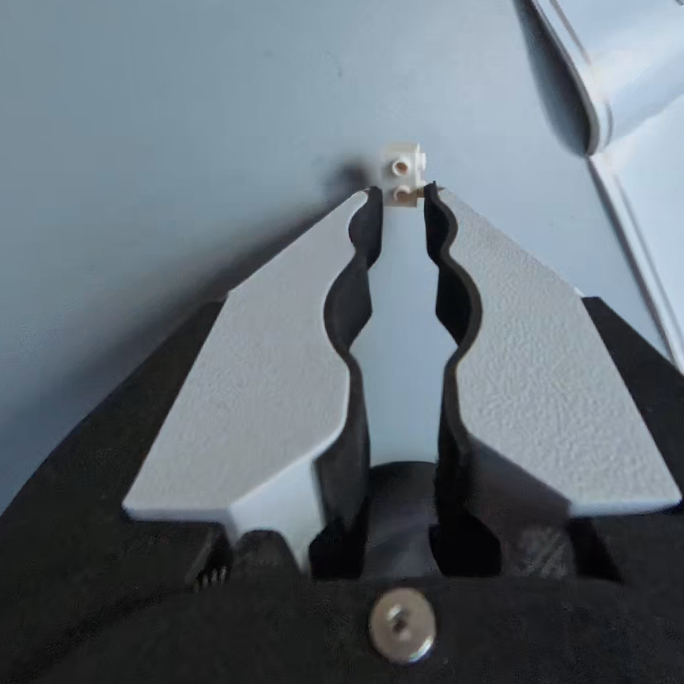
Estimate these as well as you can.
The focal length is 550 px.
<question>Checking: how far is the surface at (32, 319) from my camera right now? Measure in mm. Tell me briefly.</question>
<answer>From the viewpoint of this photo, the surface at (32, 319) is 138 mm away.</answer>
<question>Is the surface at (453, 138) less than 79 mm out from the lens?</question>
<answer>No.</answer>
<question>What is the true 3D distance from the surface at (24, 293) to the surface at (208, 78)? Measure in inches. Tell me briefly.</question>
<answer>Measured in 3D, the distance from the surface at (24, 293) to the surface at (208, 78) is 2.6 in.</answer>
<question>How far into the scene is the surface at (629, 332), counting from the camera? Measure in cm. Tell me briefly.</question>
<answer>From the lens, the surface at (629, 332) is about 8.4 cm away.</answer>
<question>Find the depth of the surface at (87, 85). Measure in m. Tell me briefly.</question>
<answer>The surface at (87, 85) has a depth from the camera of 0.131 m.</answer>
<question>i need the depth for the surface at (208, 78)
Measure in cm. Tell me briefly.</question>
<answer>Looking through the camera, the surface at (208, 78) is about 13.7 cm away.</answer>
